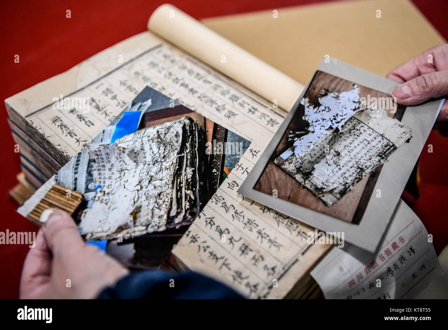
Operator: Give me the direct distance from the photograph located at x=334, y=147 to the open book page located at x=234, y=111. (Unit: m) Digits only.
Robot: 0.089
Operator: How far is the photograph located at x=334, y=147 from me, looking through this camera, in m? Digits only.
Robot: 0.287
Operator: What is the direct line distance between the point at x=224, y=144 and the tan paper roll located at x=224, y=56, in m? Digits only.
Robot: 0.095
